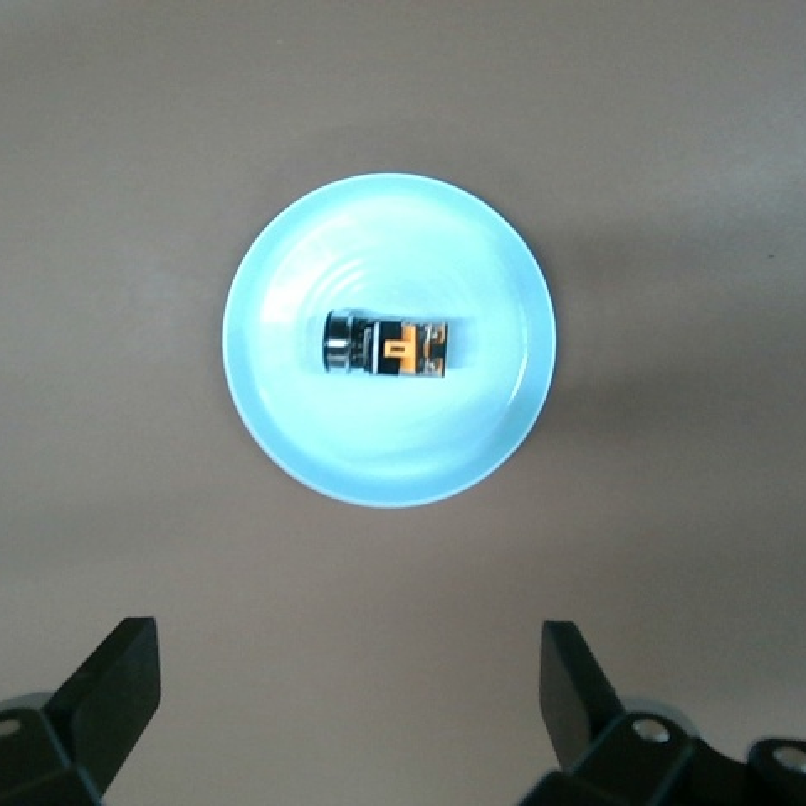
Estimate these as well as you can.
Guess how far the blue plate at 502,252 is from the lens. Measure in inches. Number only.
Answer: 14.0
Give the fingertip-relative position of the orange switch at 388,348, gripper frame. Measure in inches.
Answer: right: 0.4, up: 3.1, forward: 7.4
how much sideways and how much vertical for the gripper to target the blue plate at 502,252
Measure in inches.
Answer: right: 2.8, up: 5.2
